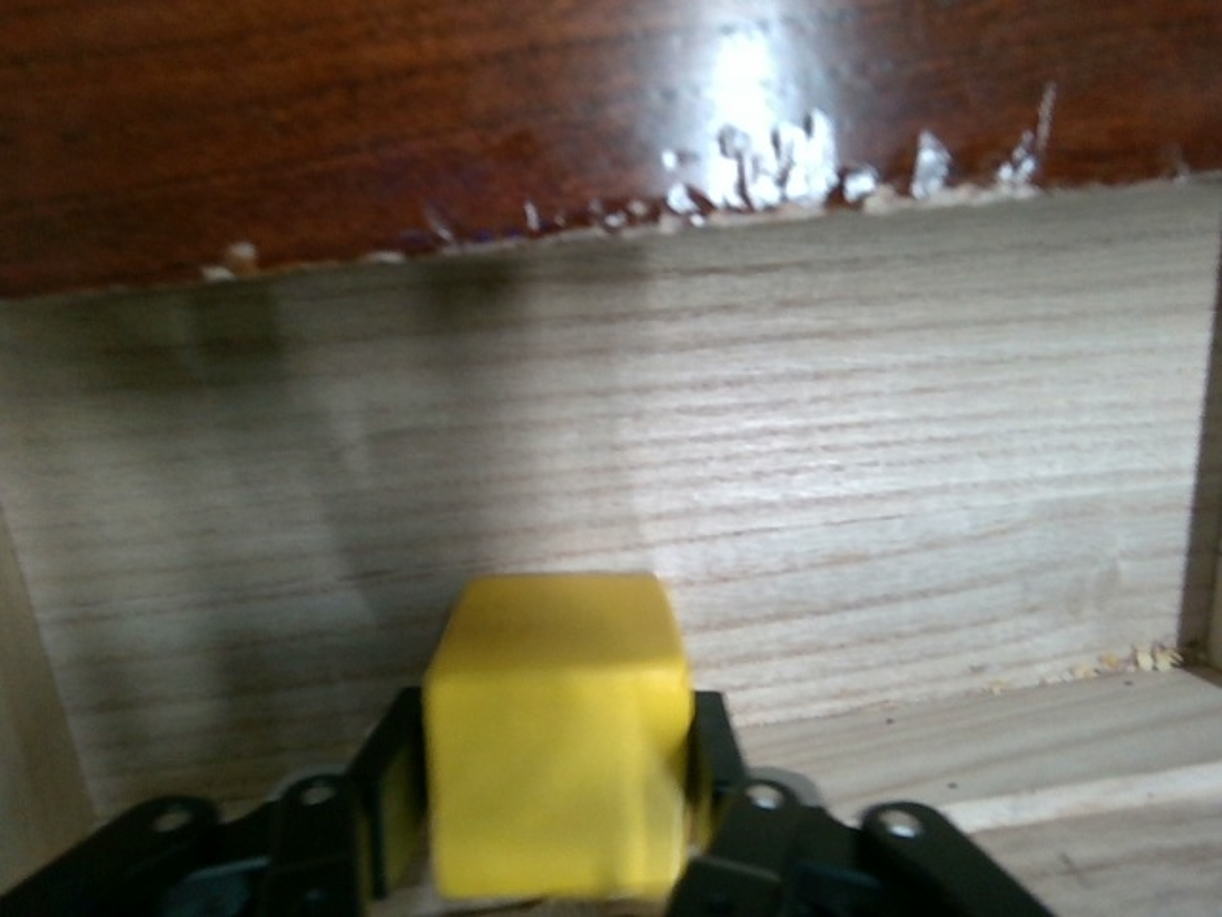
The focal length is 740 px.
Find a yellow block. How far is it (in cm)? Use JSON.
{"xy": [558, 682], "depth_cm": 12.9}
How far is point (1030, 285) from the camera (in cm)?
18.0
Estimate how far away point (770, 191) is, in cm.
8.7
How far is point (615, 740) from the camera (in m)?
0.13
